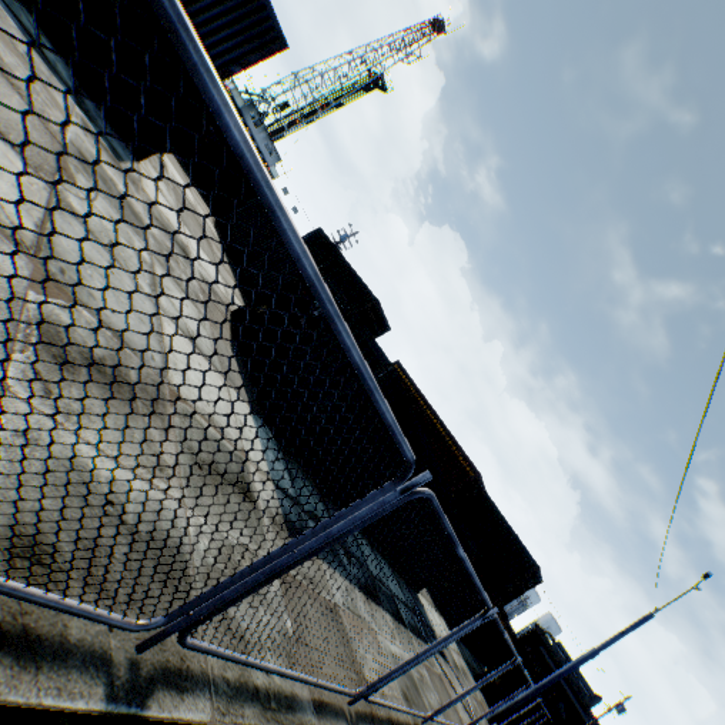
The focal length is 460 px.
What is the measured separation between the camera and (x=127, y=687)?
2.74m

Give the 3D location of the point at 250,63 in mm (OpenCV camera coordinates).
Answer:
(-3800, -10322, 16856)

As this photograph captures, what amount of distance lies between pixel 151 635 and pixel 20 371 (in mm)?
2133

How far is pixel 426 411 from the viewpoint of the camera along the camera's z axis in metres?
31.9

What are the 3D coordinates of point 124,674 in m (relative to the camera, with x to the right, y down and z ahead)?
(-1.43, 1.90, 2.78)

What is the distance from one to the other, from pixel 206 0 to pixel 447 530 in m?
18.3

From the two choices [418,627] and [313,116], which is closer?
[418,627]

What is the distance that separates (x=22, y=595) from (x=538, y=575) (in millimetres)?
28911

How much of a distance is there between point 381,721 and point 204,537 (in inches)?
165

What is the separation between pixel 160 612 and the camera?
133 inches

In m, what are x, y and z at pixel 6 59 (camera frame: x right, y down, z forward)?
(-5.30, -4.51, 7.54)

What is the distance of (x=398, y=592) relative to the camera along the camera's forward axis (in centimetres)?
1388

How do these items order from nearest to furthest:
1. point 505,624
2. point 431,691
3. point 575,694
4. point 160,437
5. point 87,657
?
point 87,657 → point 160,437 → point 431,691 → point 505,624 → point 575,694

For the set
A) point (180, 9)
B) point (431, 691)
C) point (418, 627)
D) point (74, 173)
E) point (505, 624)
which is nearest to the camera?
point (180, 9)

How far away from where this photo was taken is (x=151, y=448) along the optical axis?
4708mm

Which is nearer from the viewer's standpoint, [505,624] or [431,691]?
[431,691]

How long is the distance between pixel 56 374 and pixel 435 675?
12560 mm

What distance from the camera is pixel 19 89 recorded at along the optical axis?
730 centimetres

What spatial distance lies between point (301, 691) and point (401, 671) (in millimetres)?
1533

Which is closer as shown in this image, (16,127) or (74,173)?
(16,127)

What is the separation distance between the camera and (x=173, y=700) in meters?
3.00

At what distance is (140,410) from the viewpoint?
496cm

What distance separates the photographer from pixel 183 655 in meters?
3.34
